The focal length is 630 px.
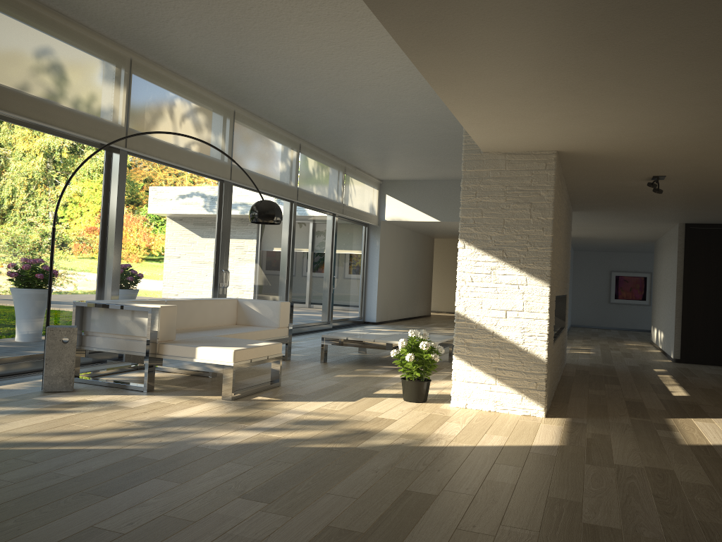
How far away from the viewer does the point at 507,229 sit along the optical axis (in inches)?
184

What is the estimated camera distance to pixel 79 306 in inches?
198

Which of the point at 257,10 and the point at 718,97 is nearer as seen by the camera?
the point at 718,97

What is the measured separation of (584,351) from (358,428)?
678cm

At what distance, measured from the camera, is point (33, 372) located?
526cm

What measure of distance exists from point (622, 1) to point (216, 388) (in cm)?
402

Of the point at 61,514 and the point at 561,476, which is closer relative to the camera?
the point at 61,514

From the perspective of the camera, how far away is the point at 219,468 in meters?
2.99

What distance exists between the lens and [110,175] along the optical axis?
6077 mm

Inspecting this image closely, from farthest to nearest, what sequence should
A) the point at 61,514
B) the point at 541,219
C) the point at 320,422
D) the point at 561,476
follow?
the point at 541,219
the point at 320,422
the point at 561,476
the point at 61,514

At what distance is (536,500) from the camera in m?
2.77

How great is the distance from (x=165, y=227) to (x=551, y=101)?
4.67 metres

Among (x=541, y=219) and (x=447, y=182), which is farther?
(x=447, y=182)

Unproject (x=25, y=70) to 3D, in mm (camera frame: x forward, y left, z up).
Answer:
(4991, 2682, 1537)

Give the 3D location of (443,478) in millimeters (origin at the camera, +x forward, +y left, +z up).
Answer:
(3006, -398, -1037)

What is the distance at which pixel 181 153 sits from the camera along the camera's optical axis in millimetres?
6902

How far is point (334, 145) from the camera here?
1001cm

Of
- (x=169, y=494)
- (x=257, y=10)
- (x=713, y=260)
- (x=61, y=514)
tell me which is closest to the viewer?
(x=61, y=514)

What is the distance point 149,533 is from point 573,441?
8.73ft

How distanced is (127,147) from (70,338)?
227cm

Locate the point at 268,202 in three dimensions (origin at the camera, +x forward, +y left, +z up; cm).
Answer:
(520, 77, 50)

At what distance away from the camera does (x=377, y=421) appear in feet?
13.6

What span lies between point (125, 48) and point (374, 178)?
7.24 metres
